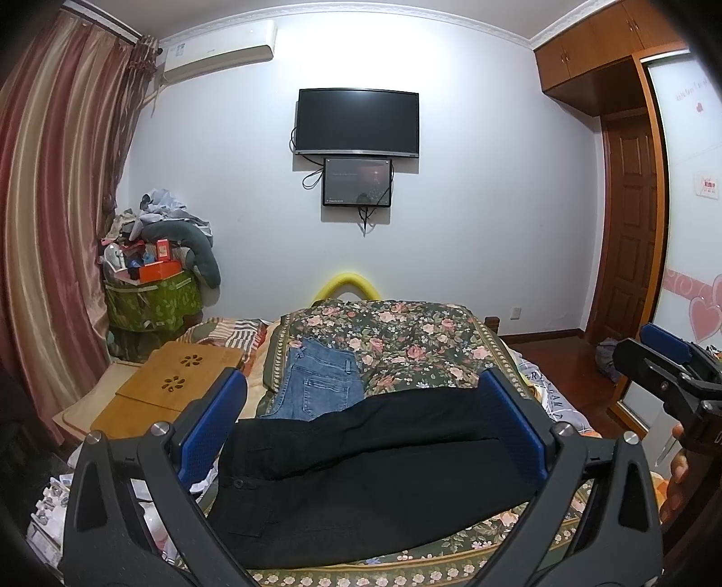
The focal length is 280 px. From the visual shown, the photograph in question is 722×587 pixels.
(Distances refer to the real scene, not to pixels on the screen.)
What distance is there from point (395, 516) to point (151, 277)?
1548 mm

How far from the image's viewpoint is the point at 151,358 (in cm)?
72.1

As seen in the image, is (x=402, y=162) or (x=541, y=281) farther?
(x=541, y=281)

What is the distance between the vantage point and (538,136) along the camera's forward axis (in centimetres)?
152.4

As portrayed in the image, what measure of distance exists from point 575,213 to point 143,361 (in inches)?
133.71

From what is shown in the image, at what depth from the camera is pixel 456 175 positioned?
5.238ft

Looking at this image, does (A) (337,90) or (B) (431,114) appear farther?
(B) (431,114)

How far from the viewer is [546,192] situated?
64.98 inches

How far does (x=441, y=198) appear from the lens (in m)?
1.636

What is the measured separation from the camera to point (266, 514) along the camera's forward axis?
0.900 ft

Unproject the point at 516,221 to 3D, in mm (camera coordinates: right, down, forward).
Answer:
(1079, -493, 1705)

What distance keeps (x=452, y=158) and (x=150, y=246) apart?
6.394 feet

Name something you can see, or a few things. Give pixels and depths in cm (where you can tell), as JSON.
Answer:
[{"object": "floral bedspread", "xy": [406, 342], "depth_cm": 87.9}, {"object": "wooden lap table", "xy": [176, 379], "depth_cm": 65.9}, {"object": "wooden door", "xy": [632, 225]}]

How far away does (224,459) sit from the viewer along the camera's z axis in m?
0.385

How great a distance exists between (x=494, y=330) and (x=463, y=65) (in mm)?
1758

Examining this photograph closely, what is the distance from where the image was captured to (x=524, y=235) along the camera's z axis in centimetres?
173.6

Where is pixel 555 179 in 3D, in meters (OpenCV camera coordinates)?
(1.470, -0.855, 1.624)
